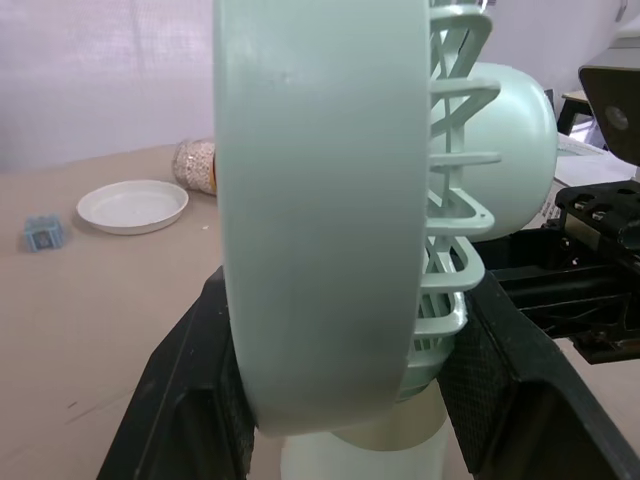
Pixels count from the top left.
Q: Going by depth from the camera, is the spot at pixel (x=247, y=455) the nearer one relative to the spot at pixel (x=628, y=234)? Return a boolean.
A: True
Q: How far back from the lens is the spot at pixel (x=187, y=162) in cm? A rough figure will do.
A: 49 centimetres
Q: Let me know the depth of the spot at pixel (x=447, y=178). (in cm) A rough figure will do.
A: 7 centimetres
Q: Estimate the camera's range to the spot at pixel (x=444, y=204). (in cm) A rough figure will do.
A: 7 centimetres
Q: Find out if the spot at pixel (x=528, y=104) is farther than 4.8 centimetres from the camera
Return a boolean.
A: True
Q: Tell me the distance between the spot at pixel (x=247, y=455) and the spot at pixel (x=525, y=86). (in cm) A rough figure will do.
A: 11 centimetres
